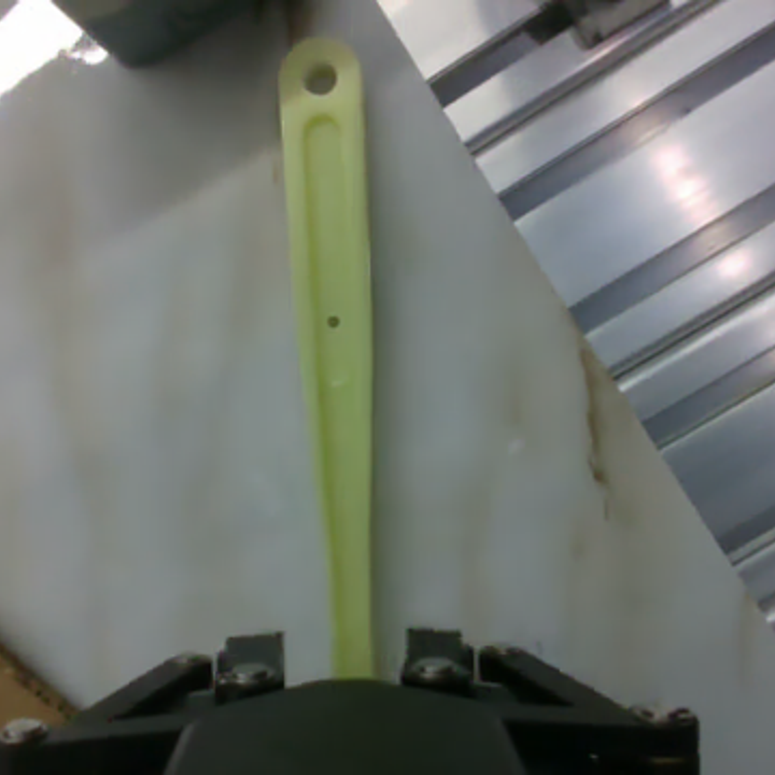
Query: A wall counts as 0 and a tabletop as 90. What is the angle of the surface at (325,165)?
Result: approximately 88°
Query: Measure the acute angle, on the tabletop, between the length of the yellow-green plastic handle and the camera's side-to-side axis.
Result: approximately 86°
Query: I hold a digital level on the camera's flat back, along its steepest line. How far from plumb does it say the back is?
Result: approximately 87°
